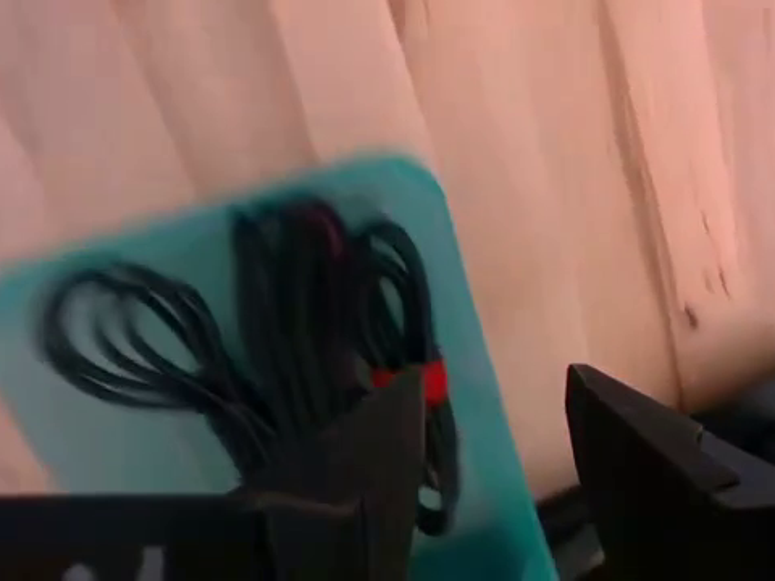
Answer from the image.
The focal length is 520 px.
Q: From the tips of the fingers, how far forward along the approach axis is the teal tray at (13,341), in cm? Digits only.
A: 6.6
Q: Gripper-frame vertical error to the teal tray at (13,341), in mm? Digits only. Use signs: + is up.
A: -23
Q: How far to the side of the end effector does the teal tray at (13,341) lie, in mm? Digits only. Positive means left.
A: 165
